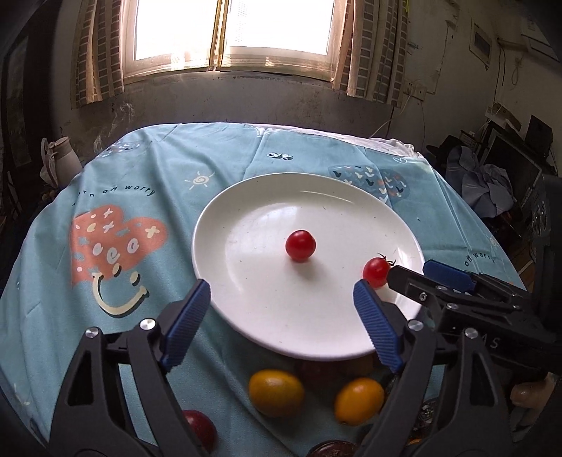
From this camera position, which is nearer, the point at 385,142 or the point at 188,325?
the point at 188,325

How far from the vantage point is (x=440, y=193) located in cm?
36.8

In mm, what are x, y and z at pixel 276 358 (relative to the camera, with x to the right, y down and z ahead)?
(-4, 109, 150)

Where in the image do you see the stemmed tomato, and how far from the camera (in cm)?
(377, 272), 19.5 cm

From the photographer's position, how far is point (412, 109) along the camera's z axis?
92.3 centimetres

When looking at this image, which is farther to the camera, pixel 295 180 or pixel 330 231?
pixel 295 180

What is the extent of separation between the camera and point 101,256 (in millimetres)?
185

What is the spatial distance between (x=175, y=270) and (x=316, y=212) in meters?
0.19

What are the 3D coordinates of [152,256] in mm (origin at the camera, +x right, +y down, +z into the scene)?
(-136, 35, 198)

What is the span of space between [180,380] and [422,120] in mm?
1436

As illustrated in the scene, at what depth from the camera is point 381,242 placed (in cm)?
26.0

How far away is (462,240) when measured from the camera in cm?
27.0

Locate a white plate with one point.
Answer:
(253, 246)

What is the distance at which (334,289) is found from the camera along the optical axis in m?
0.21

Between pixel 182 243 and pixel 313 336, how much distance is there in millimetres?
161

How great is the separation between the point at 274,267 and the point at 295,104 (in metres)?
0.93

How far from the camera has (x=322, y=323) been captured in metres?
0.18

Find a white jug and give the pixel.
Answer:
(63, 163)

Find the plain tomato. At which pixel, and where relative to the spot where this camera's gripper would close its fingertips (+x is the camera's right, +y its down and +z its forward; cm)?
[300, 245], offset (2.0, -1.2, 8.3)

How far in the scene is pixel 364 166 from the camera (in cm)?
37.9

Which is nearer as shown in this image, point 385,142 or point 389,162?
point 389,162
